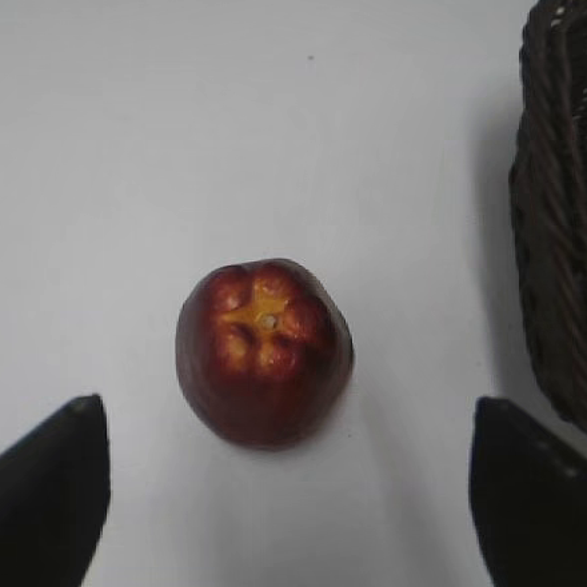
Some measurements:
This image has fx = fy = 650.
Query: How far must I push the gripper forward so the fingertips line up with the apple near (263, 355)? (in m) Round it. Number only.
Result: 0.10
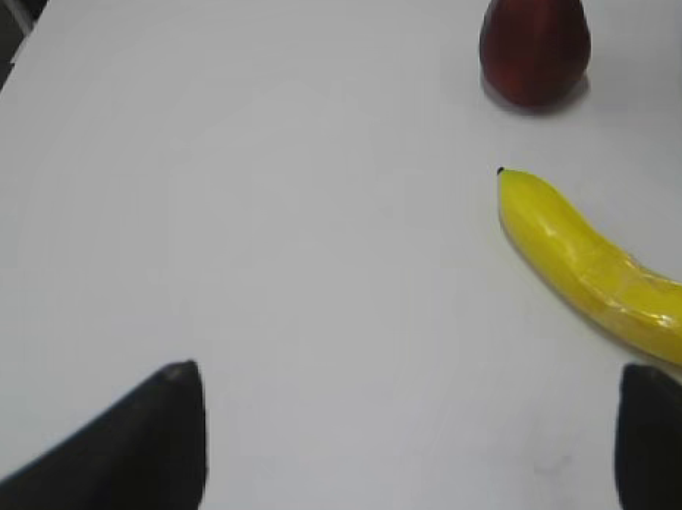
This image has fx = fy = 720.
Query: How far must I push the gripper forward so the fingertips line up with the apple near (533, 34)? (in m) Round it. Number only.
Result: 0.37
